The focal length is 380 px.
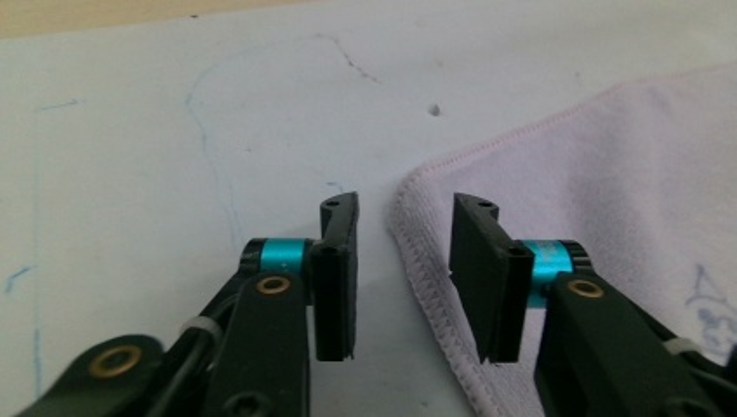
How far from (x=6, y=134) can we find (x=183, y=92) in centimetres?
5.9

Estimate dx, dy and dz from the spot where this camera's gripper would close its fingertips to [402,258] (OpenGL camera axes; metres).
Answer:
(0.001, -0.008, -0.007)

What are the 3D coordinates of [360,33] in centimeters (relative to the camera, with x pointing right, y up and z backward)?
(-0.4, 8.6, -18.6)

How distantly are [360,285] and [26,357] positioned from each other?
0.09 meters

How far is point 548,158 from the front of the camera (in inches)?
6.01

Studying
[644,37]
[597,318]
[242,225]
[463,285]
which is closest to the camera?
[597,318]

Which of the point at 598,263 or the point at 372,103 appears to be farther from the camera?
the point at 372,103

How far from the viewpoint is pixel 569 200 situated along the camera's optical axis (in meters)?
0.14

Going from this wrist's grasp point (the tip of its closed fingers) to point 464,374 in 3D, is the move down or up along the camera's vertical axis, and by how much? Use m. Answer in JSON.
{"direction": "down", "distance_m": 0.038}

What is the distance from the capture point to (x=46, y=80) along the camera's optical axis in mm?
146

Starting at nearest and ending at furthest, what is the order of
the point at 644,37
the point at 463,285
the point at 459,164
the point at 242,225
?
1. the point at 463,285
2. the point at 242,225
3. the point at 459,164
4. the point at 644,37

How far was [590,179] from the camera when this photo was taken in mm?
149

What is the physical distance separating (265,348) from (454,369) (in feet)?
0.22

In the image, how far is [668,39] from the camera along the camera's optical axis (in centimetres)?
21.8

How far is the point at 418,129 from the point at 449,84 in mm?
35

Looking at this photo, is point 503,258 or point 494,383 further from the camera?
point 494,383

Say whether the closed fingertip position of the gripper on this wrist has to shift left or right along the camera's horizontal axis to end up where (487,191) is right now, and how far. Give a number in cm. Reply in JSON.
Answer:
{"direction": "right", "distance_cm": 3.4}

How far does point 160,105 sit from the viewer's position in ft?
0.48

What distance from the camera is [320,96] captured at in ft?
0.52

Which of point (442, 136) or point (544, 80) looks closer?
point (442, 136)

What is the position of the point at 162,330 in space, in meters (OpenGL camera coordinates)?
(-0.055, -0.033, -0.100)

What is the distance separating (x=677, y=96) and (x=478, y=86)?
0.10 m

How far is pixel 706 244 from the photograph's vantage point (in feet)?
0.45

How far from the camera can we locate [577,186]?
0.15m

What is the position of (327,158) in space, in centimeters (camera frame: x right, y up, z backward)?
(-1.5, 1.8, -14.0)

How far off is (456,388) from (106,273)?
103mm

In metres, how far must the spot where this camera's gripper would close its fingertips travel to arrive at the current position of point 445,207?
0.02
